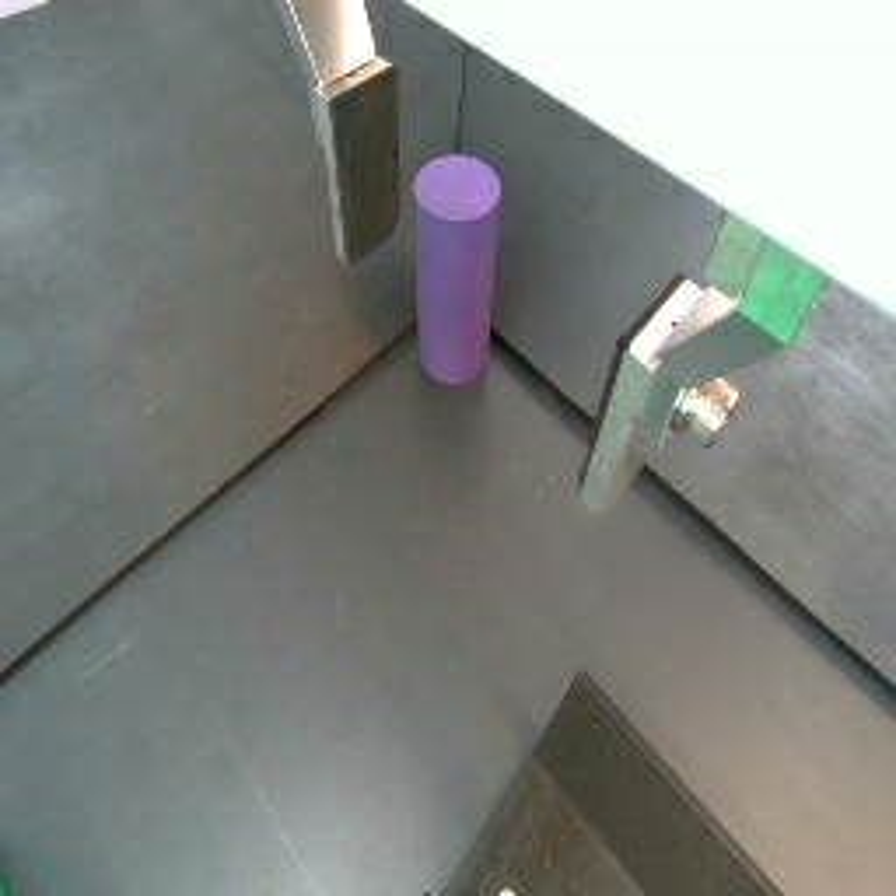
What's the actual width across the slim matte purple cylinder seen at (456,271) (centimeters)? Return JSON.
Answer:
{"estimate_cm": 4.4}
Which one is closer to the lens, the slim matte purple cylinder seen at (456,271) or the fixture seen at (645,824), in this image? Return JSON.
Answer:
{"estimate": "fixture"}
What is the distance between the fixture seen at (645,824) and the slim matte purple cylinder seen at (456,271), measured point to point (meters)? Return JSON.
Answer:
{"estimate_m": 0.231}
